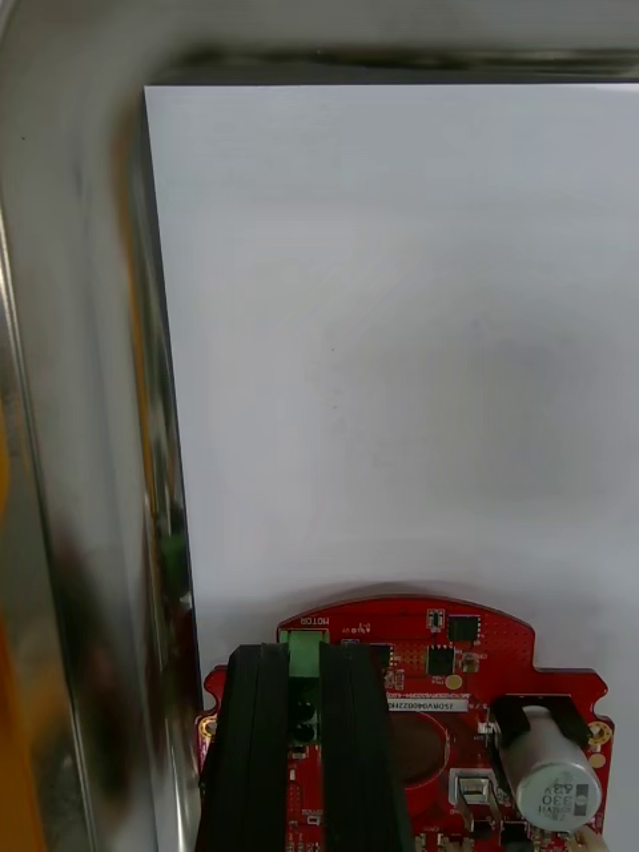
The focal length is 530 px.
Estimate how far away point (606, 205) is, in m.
0.098
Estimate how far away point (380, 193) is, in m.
0.096
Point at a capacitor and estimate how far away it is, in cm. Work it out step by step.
Pixel: (549, 779)
Opposite edges: (511, 790), (582, 751)
Span in the image = √((582 − 511)² + (790 − 751)²) = 81 px
Actual span ≈ 1.7 cm
Distance = focal length × actual span / span in the image = 530 × 1.7 / 81 = 11.1 cm
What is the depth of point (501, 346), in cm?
10.4
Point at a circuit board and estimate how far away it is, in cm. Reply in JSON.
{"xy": [442, 675], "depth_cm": 11.7}
